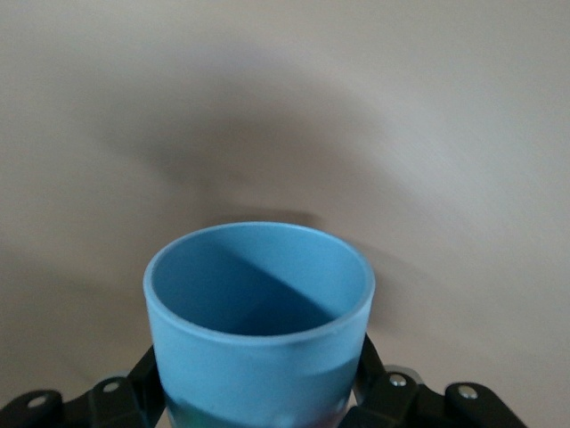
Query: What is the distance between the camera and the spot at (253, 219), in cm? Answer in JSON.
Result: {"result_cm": 16.6}
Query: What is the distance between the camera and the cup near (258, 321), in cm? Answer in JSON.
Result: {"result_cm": 15.6}
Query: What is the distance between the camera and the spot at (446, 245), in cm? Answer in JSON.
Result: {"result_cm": 15.8}
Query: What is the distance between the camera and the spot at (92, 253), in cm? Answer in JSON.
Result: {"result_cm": 17.9}
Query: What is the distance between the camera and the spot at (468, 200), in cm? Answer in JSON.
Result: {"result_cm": 15.2}
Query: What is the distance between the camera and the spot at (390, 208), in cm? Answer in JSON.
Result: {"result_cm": 15.7}
